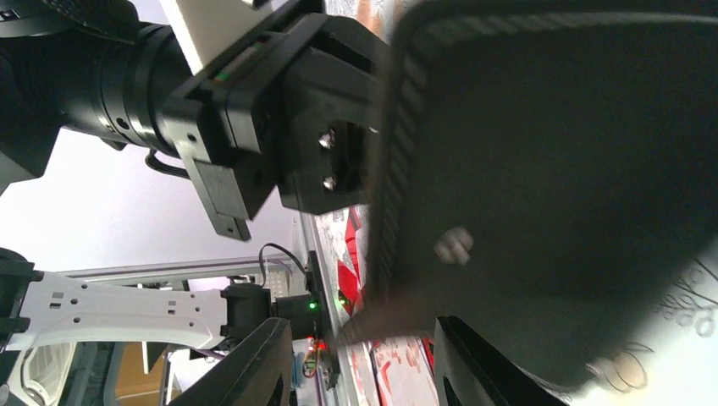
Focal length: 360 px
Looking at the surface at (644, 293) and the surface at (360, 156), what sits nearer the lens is the surface at (644, 293).
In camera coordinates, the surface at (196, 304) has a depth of 43 cm.
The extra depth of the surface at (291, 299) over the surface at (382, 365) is 22 cm.
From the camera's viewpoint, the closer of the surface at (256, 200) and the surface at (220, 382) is the surface at (220, 382).
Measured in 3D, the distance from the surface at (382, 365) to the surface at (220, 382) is 26 cm.
